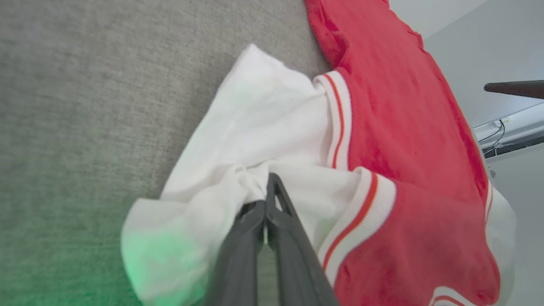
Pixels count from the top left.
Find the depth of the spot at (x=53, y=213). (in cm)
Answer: 6.6 centimeters
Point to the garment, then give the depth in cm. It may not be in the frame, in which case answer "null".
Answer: (x=393, y=121), 16.9 centimeters
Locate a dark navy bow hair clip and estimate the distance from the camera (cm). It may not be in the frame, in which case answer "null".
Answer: null
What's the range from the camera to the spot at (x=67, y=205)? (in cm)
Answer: 6.7 centimeters
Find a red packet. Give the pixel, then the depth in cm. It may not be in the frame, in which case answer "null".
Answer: null
